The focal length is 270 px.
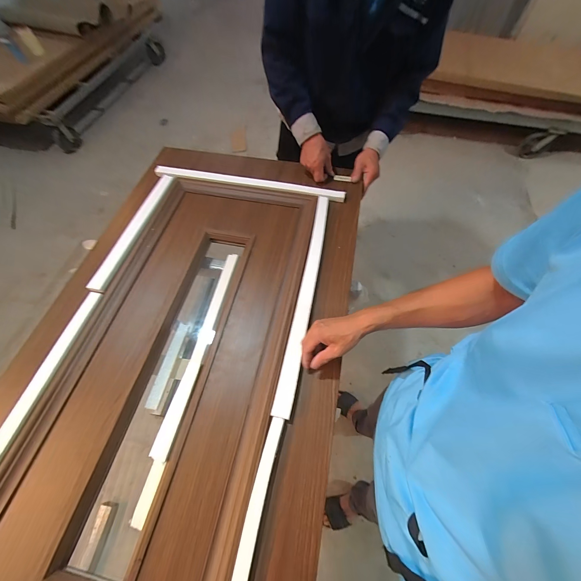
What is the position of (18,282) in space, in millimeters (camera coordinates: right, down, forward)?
(-1854, -57, 1813)

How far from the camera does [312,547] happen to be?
42.2cm

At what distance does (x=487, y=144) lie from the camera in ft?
6.877

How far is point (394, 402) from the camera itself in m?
0.470

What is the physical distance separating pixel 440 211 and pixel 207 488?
2136 millimetres

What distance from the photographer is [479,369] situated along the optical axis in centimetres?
28.1

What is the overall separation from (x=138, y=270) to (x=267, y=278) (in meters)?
0.318

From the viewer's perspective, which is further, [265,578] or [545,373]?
[265,578]

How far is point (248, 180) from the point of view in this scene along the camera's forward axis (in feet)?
2.640

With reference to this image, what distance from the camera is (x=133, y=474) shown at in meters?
1.165

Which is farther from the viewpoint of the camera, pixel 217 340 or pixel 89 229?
pixel 89 229

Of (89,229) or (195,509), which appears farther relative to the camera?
(89,229)

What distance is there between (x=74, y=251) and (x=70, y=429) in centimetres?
187.4

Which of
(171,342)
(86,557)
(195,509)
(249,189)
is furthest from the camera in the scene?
(86,557)

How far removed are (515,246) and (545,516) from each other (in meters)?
0.288

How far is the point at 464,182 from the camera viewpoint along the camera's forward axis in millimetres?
2005

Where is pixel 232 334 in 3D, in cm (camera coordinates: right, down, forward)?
(-12.9, 9.6, 58.7)

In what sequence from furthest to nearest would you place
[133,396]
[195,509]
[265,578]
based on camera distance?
[133,396]
[195,509]
[265,578]

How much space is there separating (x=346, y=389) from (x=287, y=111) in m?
1.199

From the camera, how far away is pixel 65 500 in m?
0.456

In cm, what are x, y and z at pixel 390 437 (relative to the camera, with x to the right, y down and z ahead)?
(15.6, 22.9, 41.5)

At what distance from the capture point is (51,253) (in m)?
1.953

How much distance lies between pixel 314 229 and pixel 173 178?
0.465 m
